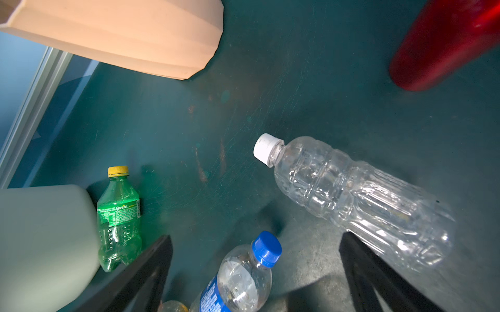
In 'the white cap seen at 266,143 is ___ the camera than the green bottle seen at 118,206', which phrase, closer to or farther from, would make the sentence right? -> closer to
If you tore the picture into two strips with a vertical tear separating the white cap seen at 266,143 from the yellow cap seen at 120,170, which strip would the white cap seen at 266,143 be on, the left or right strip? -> right
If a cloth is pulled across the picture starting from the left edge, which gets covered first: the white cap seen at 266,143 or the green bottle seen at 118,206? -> the green bottle
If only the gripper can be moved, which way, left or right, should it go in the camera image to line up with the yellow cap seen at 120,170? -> left
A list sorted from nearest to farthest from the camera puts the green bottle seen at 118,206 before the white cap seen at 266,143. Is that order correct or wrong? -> wrong
